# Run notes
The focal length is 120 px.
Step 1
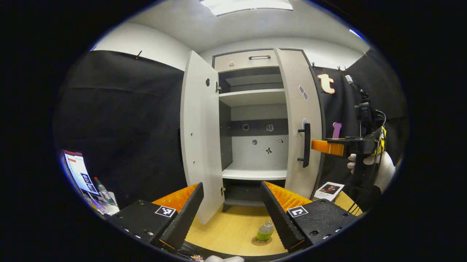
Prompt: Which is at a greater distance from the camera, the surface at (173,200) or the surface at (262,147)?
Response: the surface at (262,147)

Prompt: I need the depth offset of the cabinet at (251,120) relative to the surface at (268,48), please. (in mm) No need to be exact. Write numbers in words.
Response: two hundred ninety-four millimetres

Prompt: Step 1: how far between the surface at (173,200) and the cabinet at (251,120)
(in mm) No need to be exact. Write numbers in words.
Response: seven hundred fourteen millimetres

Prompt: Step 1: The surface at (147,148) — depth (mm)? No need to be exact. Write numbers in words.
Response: seven hundred seventy-one millimetres

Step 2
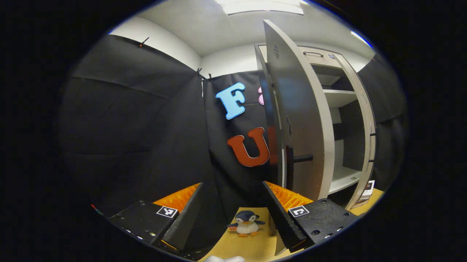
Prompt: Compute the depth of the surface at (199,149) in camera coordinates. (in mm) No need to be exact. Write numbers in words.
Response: eight hundred sixty-seven millimetres

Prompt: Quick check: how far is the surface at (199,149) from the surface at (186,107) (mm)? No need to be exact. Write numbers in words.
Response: three hundred eighty-two millimetres

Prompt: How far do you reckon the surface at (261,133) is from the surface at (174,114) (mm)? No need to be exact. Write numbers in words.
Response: six hundred fifty-seven millimetres

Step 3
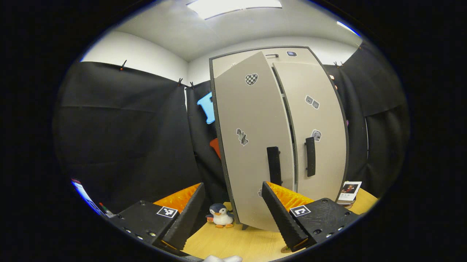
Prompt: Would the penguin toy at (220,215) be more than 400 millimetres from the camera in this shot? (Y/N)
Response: Y

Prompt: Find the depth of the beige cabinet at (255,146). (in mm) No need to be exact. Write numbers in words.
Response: three hundred twenty-seven millimetres

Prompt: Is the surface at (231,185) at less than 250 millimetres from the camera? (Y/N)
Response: N

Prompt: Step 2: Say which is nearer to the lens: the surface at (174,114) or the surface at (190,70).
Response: the surface at (174,114)

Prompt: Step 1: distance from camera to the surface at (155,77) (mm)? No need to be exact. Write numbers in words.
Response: seven hundred sixty-six millimetres

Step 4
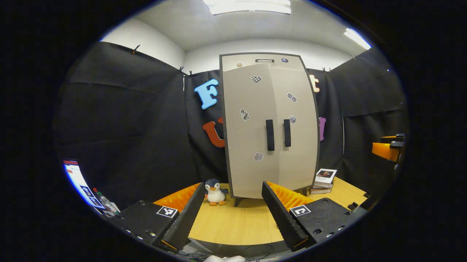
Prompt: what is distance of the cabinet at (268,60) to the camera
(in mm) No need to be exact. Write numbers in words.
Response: five hundred forty-six millimetres

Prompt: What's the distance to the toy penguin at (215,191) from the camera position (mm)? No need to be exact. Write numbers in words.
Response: six hundred ninety-one millimetres

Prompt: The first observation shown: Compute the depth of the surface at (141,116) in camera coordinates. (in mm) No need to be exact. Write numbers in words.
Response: seven hundred twenty millimetres

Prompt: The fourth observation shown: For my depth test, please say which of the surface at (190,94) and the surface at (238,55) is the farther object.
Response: the surface at (190,94)

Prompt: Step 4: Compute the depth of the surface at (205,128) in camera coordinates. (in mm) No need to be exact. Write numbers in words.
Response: one thousand one hundred fifty-nine millimetres

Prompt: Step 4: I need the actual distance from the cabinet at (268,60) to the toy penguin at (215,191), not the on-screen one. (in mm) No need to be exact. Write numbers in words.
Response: one thousand sixteen millimetres

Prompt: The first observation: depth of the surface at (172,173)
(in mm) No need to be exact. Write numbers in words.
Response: nine hundred forty-six millimetres

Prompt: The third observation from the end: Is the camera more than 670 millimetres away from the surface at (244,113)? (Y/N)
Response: Y

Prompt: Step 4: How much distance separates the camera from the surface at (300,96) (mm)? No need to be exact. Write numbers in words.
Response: four hundred seventy-three millimetres

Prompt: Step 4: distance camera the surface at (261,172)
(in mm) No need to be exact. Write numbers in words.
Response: four hundred ninety-four millimetres

